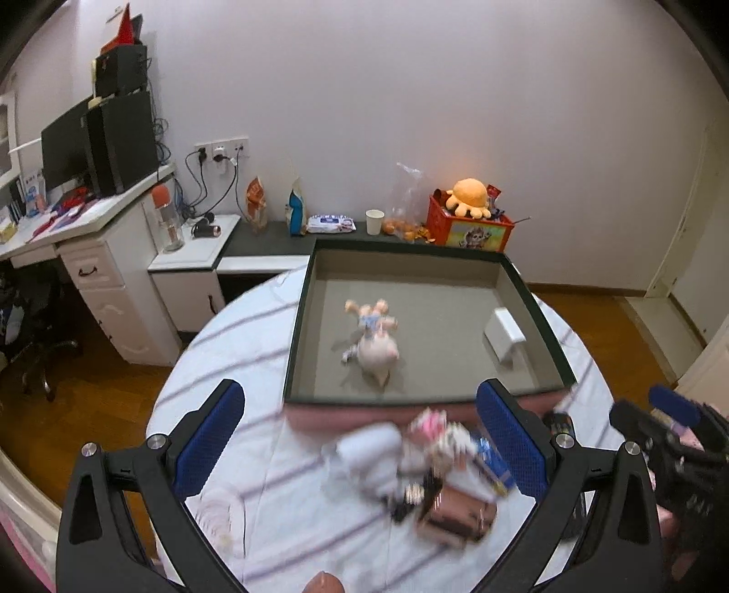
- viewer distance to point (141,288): 80.8 centimetres
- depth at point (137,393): 89.7 centimetres
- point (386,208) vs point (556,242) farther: point (556,242)
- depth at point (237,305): 34.5 centimetres
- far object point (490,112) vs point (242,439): point (490,112)
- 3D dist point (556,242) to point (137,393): 230.2 centimetres
